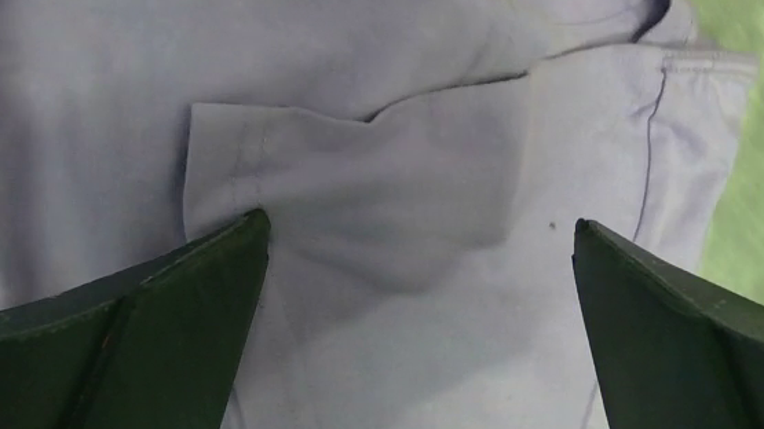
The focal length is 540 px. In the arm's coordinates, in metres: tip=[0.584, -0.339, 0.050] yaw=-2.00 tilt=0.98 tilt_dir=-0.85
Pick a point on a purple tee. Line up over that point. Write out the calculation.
Purple tee: at (346, 106)
Going straight down, the gripper lands at: (380, 218)
Error right in the image: about -0.010 m
Error up in the image: about 0.035 m
Image right, in the arm's axes = (cos(yaw), sin(yaw)) = (cos(-2.00), sin(-2.00)) = (-0.416, -0.909)
Image up, in the arm's axes = (-sin(yaw), cos(yaw)) = (0.909, -0.416)
Move = error right * image right + error up * image up = -0.010 * (-0.416, -0.909) + 0.035 * (0.909, -0.416) = (0.036, -0.005) m
Goal = tip + move = (0.584, -0.339) + (0.036, -0.005) = (0.620, -0.344) m
Distance to move = sqrt(0.036^2 + (-0.005)^2) = 0.036 m
Lined up to begin with (within 0.02 m)? 0.036 >= 0.02, so no
